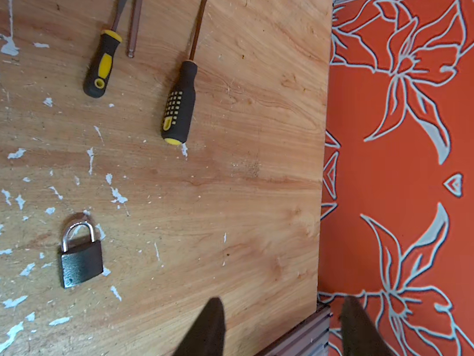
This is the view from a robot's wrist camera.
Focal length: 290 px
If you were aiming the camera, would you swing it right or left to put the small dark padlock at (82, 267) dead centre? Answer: Left.
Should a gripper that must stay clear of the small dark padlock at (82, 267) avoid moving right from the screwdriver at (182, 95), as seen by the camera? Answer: No.
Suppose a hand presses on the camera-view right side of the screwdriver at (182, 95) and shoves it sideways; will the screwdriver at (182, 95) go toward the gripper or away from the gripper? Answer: Away from the gripper.
